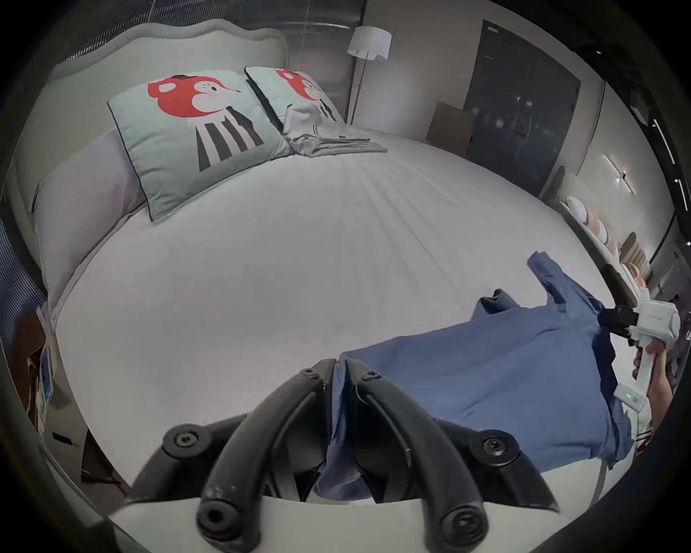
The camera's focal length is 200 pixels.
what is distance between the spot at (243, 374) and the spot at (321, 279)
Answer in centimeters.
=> 12.9cm
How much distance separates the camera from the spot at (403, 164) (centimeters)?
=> 55.4cm
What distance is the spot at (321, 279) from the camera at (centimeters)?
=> 22.9cm
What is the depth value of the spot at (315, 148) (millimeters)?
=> 494mm
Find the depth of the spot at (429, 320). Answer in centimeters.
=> 20.9cm
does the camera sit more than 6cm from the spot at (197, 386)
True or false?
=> true
